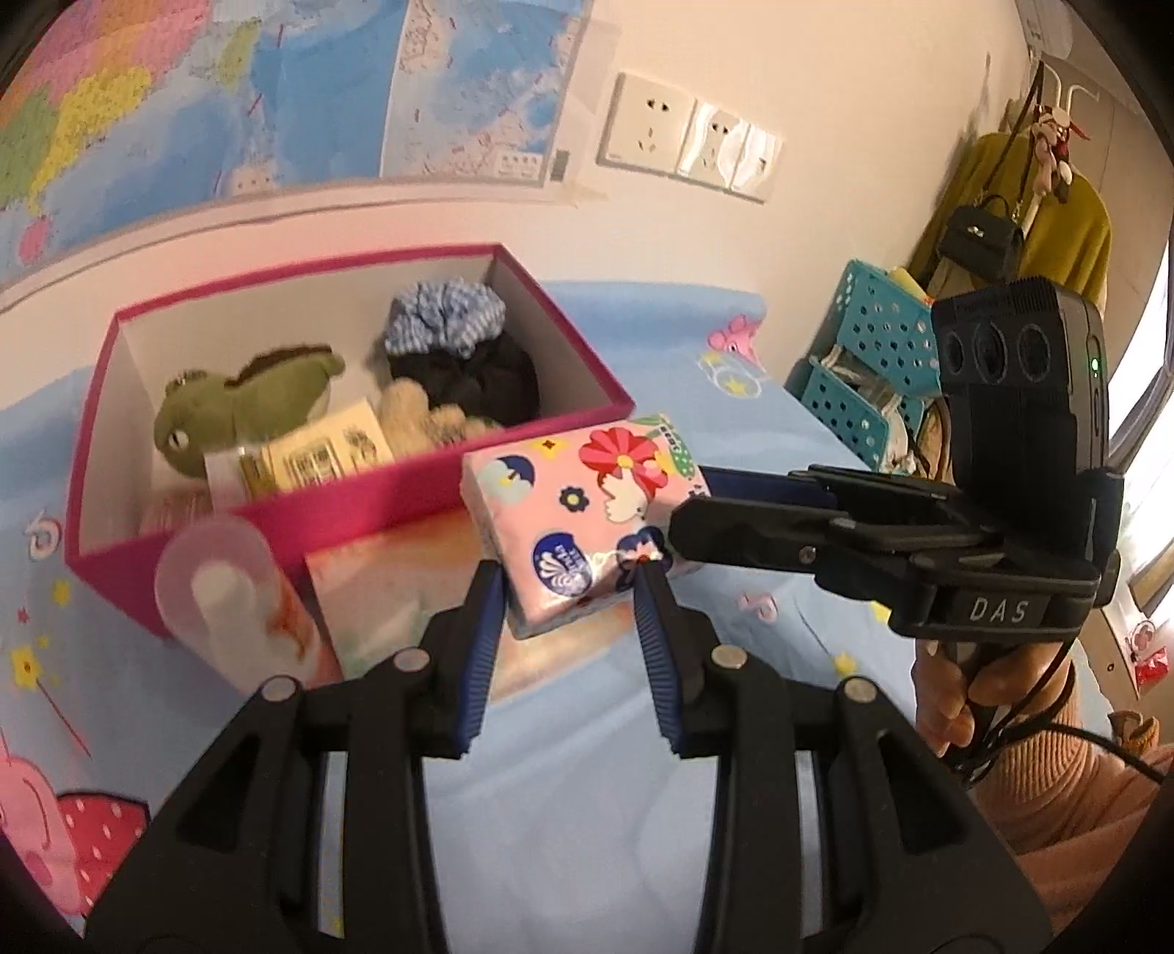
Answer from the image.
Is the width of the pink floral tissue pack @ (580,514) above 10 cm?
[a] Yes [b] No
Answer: [b]
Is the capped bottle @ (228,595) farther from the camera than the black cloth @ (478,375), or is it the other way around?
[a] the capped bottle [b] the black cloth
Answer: [b]
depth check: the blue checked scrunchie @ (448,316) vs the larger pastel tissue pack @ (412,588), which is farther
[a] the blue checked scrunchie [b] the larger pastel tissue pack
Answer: [a]
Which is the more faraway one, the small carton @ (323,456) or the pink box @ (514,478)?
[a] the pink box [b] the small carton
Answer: [b]
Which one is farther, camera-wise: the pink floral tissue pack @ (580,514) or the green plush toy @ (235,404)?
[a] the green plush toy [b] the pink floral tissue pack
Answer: [a]
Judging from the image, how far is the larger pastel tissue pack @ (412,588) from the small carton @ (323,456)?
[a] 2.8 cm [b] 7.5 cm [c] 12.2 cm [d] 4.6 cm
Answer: [b]
